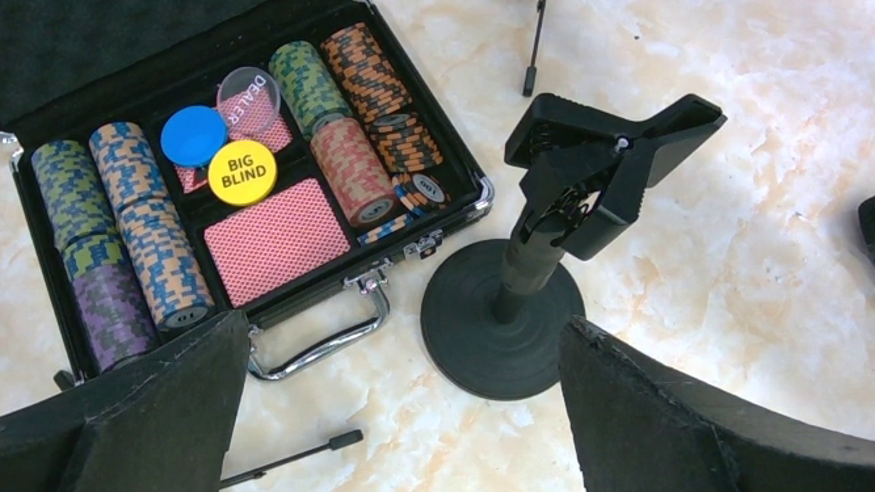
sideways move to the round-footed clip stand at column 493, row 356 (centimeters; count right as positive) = +6
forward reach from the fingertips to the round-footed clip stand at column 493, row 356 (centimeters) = 11
